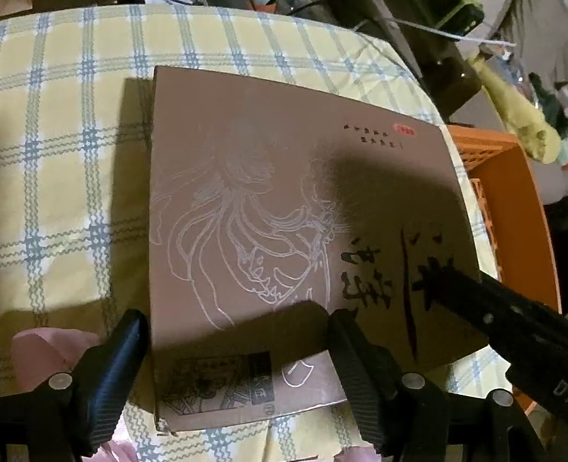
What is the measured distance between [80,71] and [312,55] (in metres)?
0.149

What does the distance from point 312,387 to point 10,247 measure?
13.4 centimetres

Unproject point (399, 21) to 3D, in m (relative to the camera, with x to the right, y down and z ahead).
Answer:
(0.170, -0.285, 0.374)

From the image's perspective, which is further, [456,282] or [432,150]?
[432,150]

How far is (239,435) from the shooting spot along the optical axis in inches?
4.71

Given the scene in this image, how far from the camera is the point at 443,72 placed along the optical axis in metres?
0.363

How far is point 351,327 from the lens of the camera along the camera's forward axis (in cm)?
10.6

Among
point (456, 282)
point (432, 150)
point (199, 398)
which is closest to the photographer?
point (199, 398)

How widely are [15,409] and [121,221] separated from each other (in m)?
0.087

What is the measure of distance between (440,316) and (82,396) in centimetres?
16.0

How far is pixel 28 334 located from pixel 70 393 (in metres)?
0.045

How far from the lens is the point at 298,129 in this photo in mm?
149

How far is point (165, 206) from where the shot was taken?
4.42 inches

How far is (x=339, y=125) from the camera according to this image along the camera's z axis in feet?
0.532

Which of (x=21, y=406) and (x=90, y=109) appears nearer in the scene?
(x=21, y=406)

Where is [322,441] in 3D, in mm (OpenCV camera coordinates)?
(22, 99, 134)

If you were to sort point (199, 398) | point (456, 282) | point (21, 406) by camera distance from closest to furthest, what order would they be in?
1. point (21, 406)
2. point (199, 398)
3. point (456, 282)

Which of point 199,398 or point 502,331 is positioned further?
point 502,331

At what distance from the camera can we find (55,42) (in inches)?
5.14

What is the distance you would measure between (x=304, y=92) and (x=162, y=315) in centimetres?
12.5

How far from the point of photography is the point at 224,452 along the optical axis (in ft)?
0.377

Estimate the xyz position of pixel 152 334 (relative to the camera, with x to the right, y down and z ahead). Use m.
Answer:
(-0.042, 0.034, 0.098)

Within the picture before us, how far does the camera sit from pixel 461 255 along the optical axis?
177 millimetres
